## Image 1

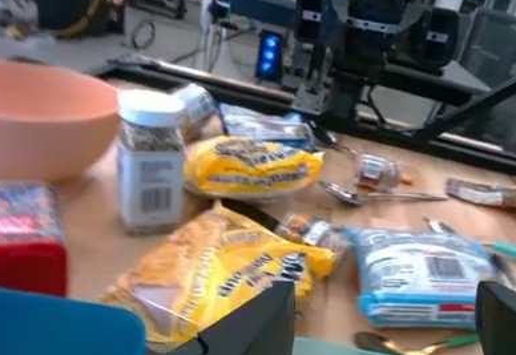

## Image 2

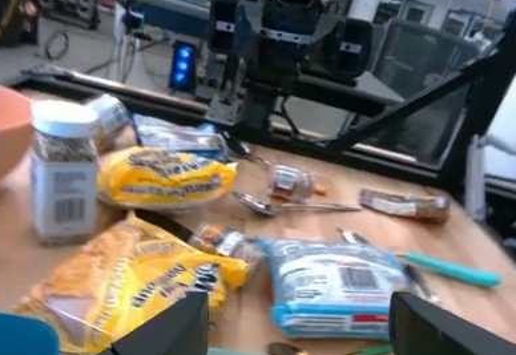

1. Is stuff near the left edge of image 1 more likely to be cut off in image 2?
Yes.
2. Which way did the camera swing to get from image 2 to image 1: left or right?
Left.
